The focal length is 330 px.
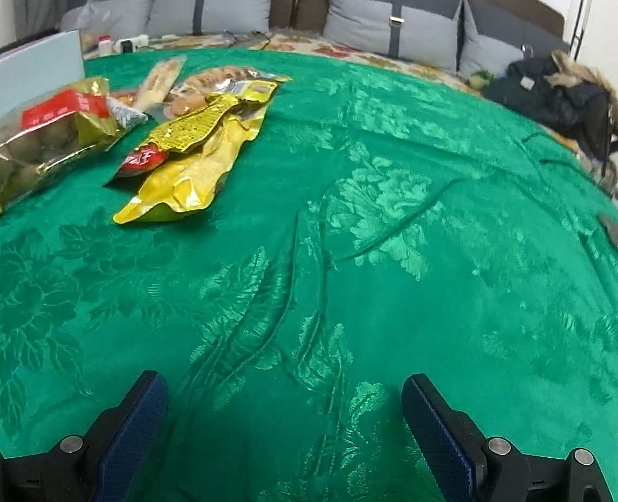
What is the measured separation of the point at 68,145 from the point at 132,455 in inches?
8.27

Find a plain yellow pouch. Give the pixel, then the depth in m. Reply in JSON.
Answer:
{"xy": [184, 182], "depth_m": 0.165}

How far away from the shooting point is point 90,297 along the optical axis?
131 millimetres

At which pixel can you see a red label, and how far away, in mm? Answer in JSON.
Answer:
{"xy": [54, 110], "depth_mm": 165}

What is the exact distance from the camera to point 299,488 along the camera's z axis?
0.090 metres

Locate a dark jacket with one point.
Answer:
(555, 90)

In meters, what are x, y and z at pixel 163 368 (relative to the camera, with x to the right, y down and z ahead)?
(-0.056, 0.045, 0.115)

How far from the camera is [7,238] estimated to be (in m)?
0.149

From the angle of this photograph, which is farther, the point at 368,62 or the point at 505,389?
the point at 368,62

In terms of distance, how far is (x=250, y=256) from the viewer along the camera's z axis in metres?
0.163

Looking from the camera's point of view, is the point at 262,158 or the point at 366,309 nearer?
the point at 366,309

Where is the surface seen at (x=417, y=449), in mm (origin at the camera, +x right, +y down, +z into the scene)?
(43, 73, 105)

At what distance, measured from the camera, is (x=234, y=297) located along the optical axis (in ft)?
0.473

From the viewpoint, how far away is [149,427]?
85mm

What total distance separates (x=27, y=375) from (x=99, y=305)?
0.049 meters

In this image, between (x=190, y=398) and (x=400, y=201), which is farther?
(x=400, y=201)

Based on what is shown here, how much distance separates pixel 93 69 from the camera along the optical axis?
0.470 m

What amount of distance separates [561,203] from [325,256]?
0.970 ft

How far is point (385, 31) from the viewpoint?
41.88 inches

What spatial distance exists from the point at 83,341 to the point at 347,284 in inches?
4.88
